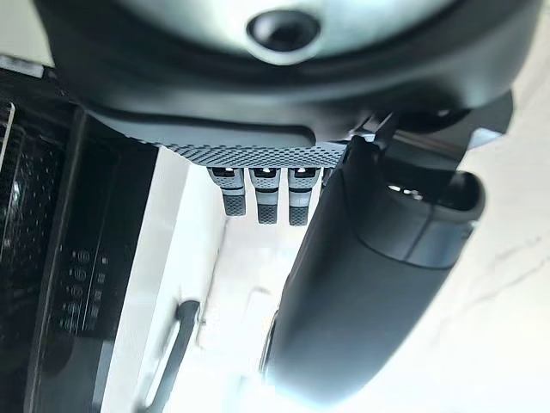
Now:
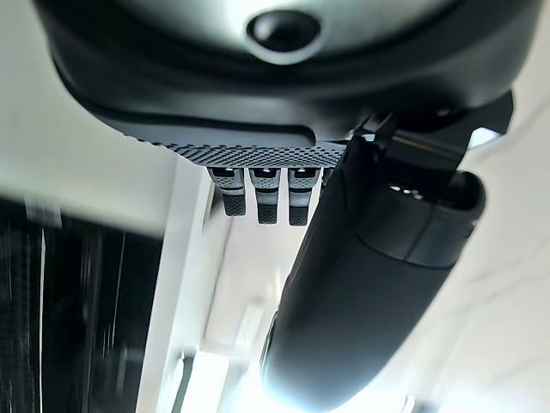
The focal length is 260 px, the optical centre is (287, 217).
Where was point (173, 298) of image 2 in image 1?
[182, 170]
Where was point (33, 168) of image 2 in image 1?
[19, 19]
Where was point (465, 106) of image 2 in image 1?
on the gripper
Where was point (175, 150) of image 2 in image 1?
on the gripper
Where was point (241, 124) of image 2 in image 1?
on the gripper
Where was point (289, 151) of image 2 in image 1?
on the gripper
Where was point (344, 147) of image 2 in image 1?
on the gripper
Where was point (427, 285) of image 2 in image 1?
on the gripper
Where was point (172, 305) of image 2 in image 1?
[180, 181]
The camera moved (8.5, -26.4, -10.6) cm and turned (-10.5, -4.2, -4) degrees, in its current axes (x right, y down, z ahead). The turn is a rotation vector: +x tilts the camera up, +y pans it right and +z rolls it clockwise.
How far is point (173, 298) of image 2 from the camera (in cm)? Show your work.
In image 1: (182, 170)
Lens distortion: small
Corrected for the turn = (182, 170) rotated by (10.5, 4.2, 4) degrees = (204, 114)
Disparity in y = 114 - 298 = -184 px
Pixels from centre = 114 - 217 = -103 px
Depth = (focal length * move down - pixels from centre * move ahead) / disparity = (260 * (-26.4) - (-103) * (-10.6)) / (-184) = (-6864 - 1091.8) / (-184) = -7955.8 / (-184) = 43.2 cm
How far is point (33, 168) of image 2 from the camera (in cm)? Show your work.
In image 1: (19, 19)
Lens distortion: too large to triangulate
Depth: about 40.1 cm
